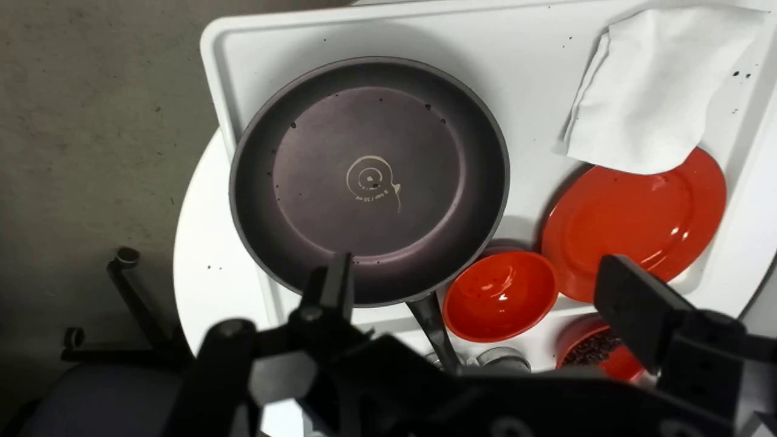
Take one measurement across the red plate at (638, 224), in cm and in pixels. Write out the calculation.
True size ≈ 26.9 cm
Edges: (540, 250), (726, 196)
Size in the image = √((726 − 540)² + (250 − 196)²) = 194 px
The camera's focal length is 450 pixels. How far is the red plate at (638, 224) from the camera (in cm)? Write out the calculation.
Depth = focal length × true size ÷ size in the image = 450 × 26.9 ÷ 194 = 62.4 cm
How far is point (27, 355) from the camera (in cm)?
152.6
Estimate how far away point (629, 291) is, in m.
0.138
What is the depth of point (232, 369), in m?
0.092
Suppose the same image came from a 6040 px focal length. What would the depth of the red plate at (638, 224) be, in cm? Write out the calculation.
Depth = focal length × true size ÷ size in the image = 6040 × 26.9 ÷ 194 = 837.5 cm
